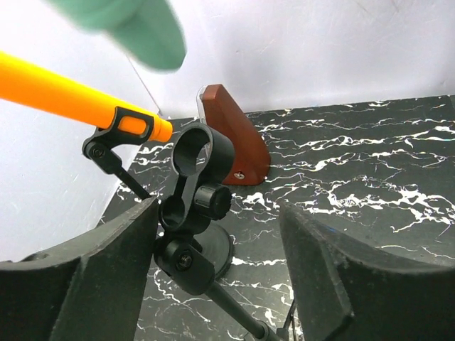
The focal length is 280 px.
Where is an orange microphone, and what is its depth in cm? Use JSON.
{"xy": [27, 84], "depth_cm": 20.9}
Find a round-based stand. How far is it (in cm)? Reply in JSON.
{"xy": [215, 241], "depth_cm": 48.2}
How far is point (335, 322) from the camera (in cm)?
7.8
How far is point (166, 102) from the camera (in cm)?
81.7
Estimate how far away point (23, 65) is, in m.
0.208
